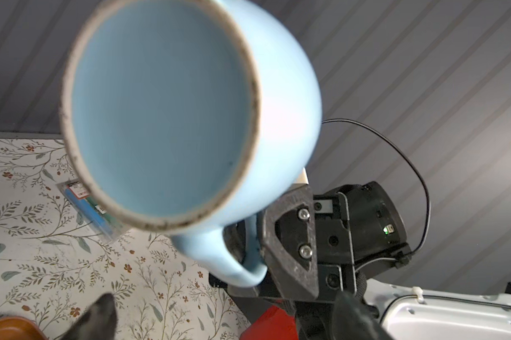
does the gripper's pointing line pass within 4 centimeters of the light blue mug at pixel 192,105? no
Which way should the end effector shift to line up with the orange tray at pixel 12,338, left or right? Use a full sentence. The orange tray at pixel 12,338 lies to the gripper's left.
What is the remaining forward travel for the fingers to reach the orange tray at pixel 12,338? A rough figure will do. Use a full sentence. The gripper's remaining advance to be level with the orange tray at pixel 12,338 is 14 centimeters.
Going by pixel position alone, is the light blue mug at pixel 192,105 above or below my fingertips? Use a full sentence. The light blue mug at pixel 192,105 appears above the fingertips in the photo.
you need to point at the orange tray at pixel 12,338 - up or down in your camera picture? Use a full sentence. As shown by the wrist cam, the gripper reaches the orange tray at pixel 12,338 in aim by moving down.
